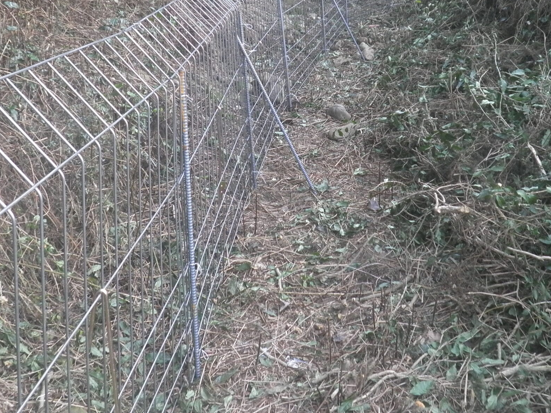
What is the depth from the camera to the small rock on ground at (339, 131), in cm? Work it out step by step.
Opposite edges: (326, 136), (357, 127)
Actual size across the view ≈ 26.9 cm
Size in the image = sqrt((357 - 326)^2 + (136 - 127)^2) = 32 px
Focal length ≈ 640 px
Distance = focal length * actual size / size in the image = 640 * 26.9 / 32 = 538.0 cm
